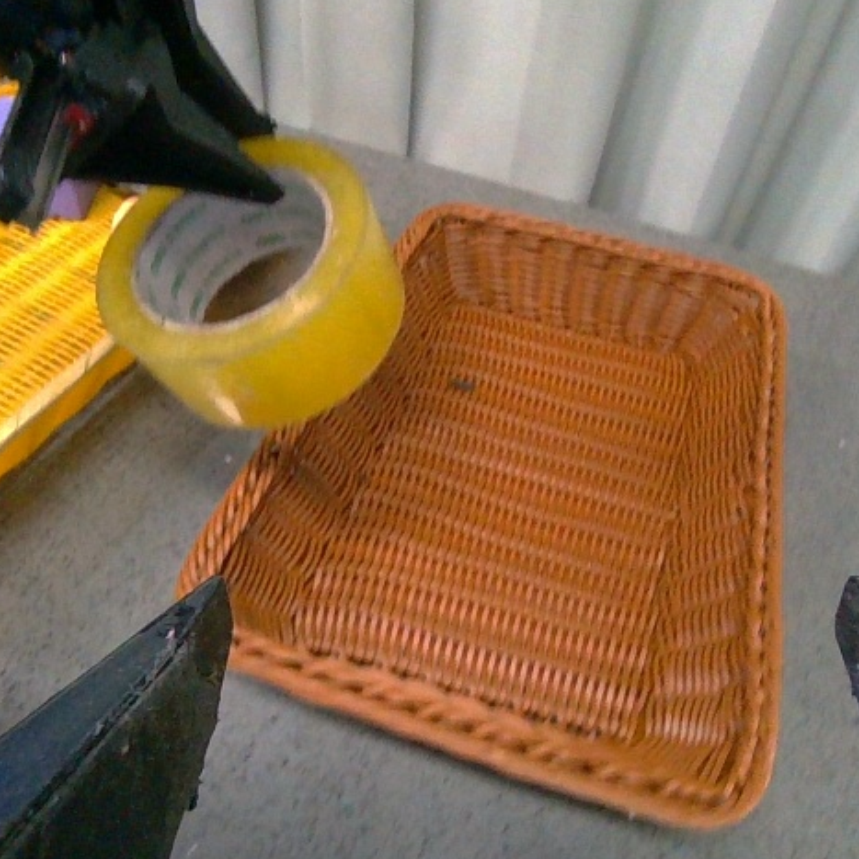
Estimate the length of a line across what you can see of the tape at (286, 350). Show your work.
Actual span: about 10.3 cm
Edge pixels: (132, 354), (381, 227)
Span in the image = sqrt((381 - 132)^2 + (354 - 227)^2) = 280 px
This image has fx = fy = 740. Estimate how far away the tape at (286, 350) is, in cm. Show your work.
Distance = focal length * actual span / span in the image = 740 * 10.3 / 280 = 27.2 cm
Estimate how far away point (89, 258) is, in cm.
52.2
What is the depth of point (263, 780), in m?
0.306
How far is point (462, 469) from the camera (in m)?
0.418
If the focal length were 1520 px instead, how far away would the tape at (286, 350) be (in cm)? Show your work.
Distance = focal length * actual span / span in the image = 1520 * 10.3 / 280 = 55.9 cm
